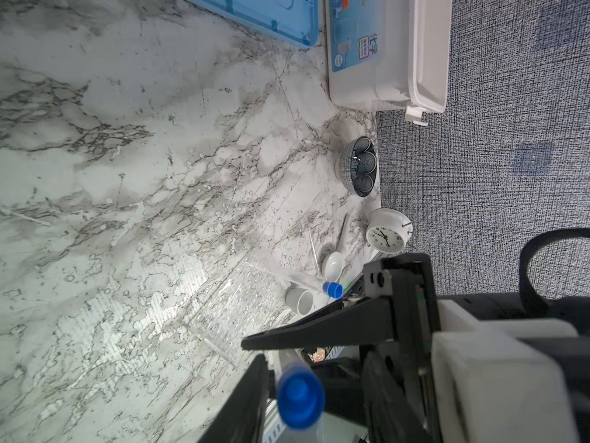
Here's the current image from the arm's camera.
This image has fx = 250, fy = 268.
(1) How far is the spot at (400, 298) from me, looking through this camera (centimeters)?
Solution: about 12.0 cm
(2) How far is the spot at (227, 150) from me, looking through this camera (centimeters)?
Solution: about 33.7 cm
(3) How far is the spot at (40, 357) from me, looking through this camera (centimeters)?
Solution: about 22.6 cm
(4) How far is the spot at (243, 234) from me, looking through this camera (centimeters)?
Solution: about 36.7 cm
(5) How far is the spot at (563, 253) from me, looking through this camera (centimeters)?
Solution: about 53.6 cm
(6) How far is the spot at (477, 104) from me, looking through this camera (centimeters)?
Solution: about 55.3 cm
